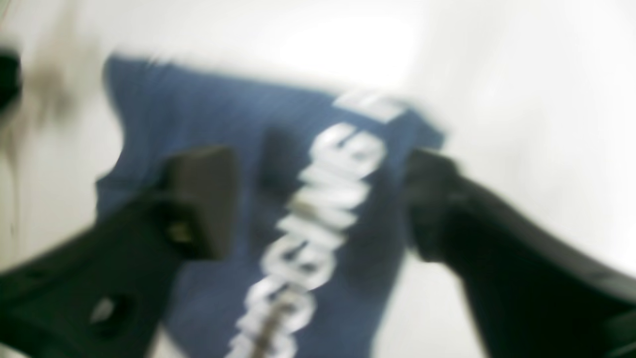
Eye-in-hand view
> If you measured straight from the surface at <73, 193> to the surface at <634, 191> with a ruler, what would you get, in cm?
Just about 48 centimeters.
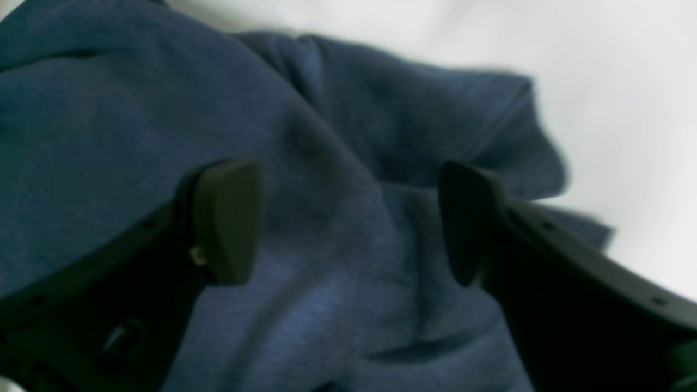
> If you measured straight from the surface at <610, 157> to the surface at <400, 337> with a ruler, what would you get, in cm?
Just about 15 centimeters.
